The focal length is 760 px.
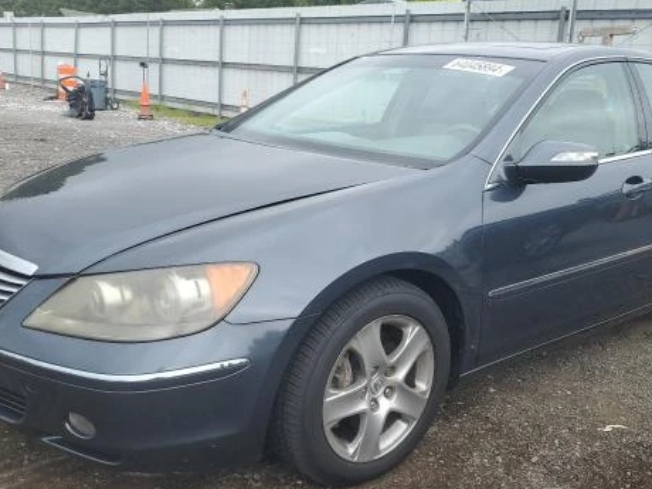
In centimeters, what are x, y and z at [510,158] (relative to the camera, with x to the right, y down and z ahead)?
(72, -34, 293)

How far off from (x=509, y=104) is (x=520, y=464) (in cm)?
142

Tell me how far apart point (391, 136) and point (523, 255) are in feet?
2.48

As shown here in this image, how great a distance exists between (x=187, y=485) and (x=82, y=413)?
0.60 meters

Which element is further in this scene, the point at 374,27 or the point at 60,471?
the point at 374,27

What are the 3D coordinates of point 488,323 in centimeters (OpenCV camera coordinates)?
(62, 30, 287)

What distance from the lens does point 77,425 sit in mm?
2232

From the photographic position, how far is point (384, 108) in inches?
136

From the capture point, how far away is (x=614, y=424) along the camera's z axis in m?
3.16

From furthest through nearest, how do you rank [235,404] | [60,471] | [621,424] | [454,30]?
[454,30] > [621,424] > [60,471] > [235,404]

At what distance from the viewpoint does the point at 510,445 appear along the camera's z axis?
9.67 feet

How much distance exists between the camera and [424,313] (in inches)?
104

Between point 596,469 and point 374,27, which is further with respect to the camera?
point 374,27

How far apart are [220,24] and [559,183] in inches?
636

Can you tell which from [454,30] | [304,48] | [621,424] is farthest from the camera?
[304,48]

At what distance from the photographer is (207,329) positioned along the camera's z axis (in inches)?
85.6

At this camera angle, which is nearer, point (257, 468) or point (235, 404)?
point (235, 404)

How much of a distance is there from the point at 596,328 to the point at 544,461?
0.86m

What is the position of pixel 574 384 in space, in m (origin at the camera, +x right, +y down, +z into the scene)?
(1.18, 0.66, 3.53)

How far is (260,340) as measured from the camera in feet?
7.26

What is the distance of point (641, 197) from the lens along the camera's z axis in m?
3.40

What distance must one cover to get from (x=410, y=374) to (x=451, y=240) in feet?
1.66

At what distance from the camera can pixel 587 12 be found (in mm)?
10178
